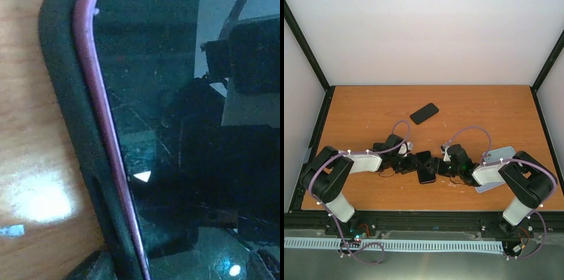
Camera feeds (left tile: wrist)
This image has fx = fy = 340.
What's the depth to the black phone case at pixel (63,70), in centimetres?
About 7.1 centimetres.

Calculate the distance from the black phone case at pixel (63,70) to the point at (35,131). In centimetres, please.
That's roughly 1.6 centimetres.

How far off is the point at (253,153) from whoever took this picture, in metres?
I'd say 0.099 metres.

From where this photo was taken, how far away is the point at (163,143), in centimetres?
Depth: 8.2 centimetres.

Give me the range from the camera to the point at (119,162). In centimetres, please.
7.7 centimetres from the camera.

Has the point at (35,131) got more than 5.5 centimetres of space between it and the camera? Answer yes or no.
Yes

